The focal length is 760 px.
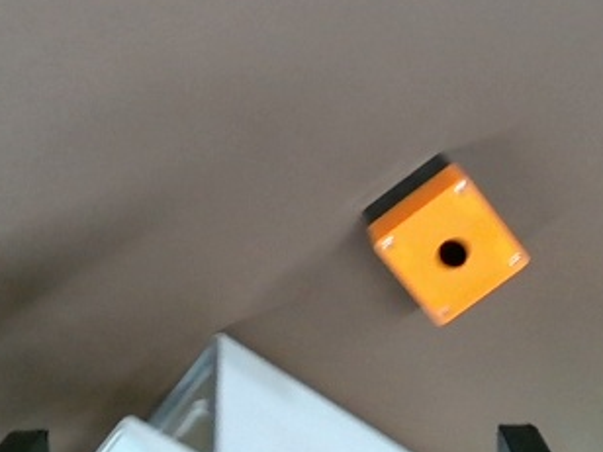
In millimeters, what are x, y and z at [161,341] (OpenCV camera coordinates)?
(-103, 85, 574)

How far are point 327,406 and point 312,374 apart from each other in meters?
0.03

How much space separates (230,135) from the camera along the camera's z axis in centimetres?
52.0

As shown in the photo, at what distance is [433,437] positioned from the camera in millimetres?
619

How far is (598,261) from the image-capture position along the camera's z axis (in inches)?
22.47

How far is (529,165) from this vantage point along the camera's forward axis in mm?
539

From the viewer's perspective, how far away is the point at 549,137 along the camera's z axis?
0.53 metres

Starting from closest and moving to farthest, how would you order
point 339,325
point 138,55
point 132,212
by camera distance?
point 138,55 → point 132,212 → point 339,325

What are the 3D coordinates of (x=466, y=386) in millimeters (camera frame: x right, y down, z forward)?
(130, 125, 604)

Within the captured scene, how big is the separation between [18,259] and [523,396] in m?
0.40

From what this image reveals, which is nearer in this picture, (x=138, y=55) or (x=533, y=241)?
(x=138, y=55)

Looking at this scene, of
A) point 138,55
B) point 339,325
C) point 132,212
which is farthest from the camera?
point 339,325

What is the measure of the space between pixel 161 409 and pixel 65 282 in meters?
0.12

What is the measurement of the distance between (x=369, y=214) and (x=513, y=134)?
4.63 inches

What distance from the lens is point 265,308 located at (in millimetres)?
568

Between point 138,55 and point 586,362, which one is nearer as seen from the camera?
point 138,55

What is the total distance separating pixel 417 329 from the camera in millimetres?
583

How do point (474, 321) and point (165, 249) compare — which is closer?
point (165, 249)

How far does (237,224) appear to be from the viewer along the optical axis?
0.54m

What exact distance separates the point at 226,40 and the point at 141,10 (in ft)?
0.19

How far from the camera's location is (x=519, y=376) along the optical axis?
1.980 feet

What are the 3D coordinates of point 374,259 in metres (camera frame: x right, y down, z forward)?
(0.054, 0.024, 0.559)

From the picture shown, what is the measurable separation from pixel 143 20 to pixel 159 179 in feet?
0.36
